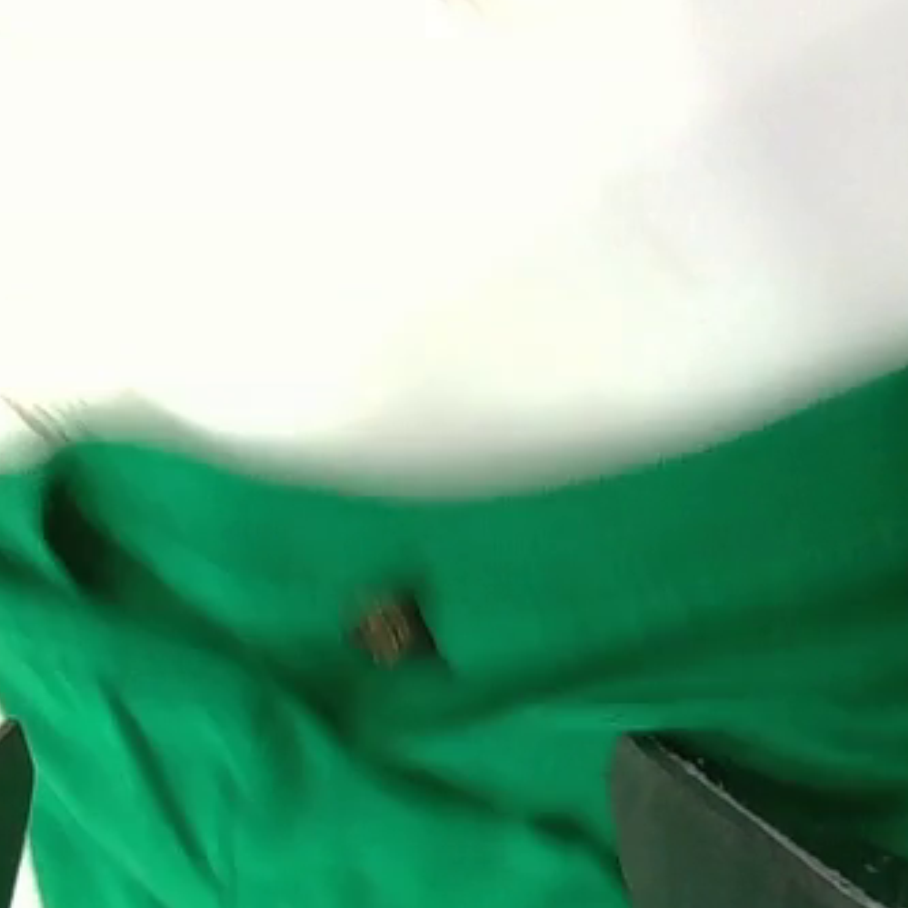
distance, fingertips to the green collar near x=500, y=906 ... 4 cm.
